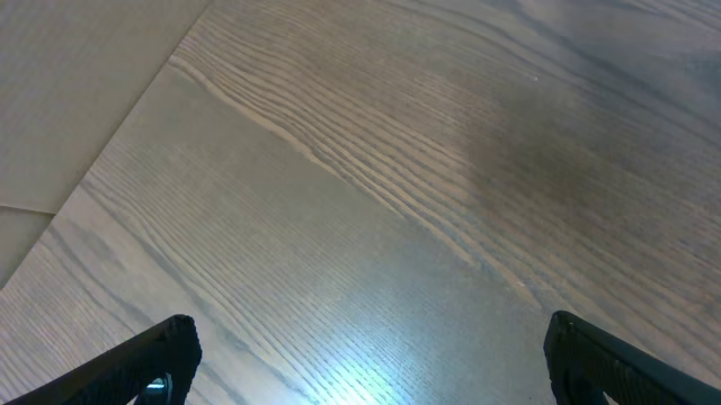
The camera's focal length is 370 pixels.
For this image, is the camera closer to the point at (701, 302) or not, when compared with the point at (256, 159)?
Yes.
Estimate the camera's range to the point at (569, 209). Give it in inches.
12.4 inches.
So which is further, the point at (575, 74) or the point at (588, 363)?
The point at (575, 74).
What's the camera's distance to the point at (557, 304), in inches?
11.9 inches.
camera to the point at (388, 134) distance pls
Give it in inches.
14.7 inches.
